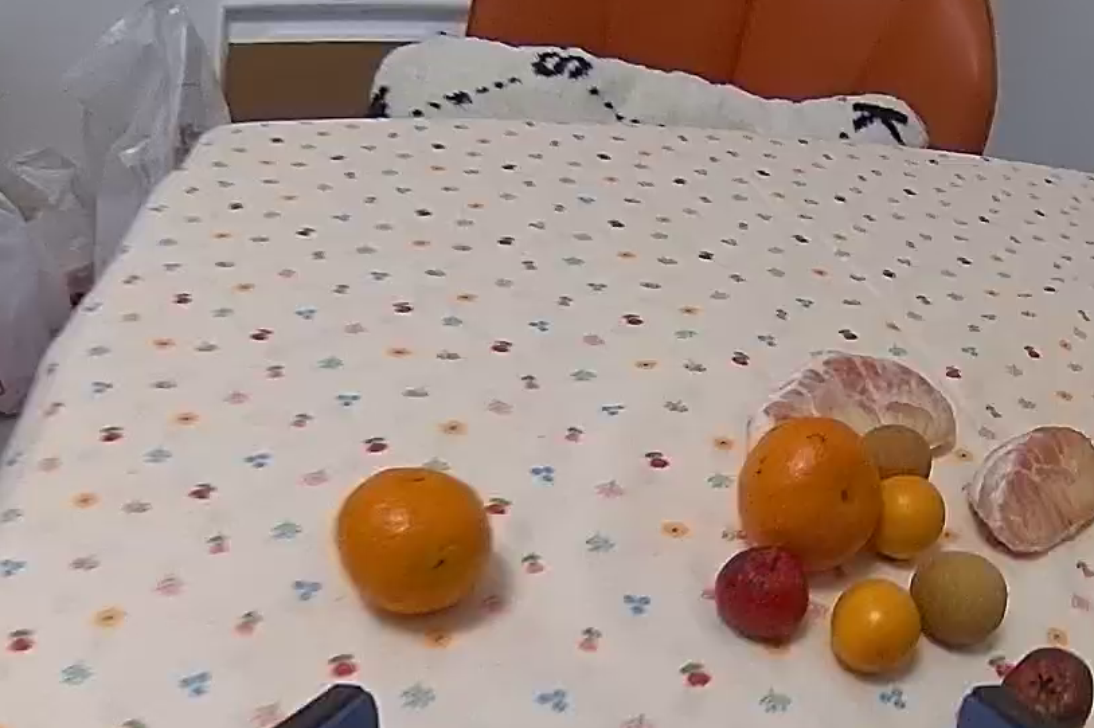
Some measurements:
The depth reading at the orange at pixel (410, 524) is 0.234 m.
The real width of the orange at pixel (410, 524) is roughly 0.038 m.
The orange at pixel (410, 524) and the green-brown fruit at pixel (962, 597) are 0.146 m apart.
